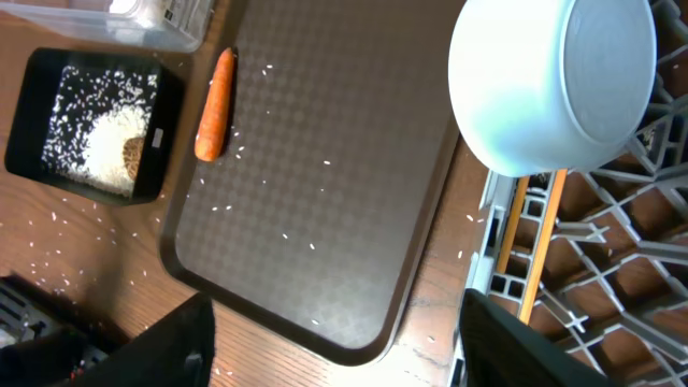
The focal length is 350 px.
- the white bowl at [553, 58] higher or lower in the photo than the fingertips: higher
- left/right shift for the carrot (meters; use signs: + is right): -0.143
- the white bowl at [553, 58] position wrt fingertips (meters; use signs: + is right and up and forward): (0.093, 0.061, 0.092)
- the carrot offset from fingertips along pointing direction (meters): 0.324
